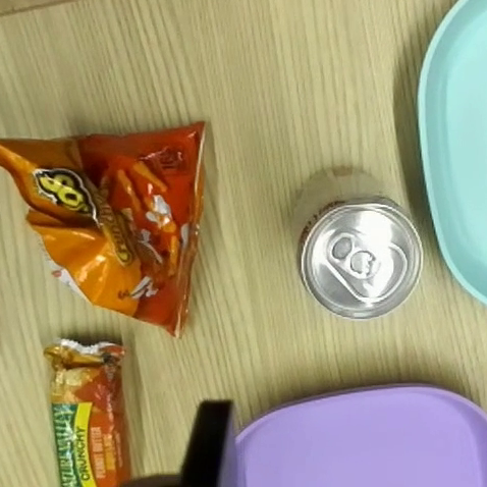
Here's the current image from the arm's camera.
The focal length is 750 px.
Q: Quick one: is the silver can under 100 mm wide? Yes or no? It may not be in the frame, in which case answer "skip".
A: yes
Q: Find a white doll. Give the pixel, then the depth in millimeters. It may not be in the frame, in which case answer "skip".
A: skip
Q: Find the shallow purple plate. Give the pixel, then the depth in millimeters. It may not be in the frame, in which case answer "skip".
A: (376, 483), 486 mm
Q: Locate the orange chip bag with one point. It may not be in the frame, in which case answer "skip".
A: (127, 223)
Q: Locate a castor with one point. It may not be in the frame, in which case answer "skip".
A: skip
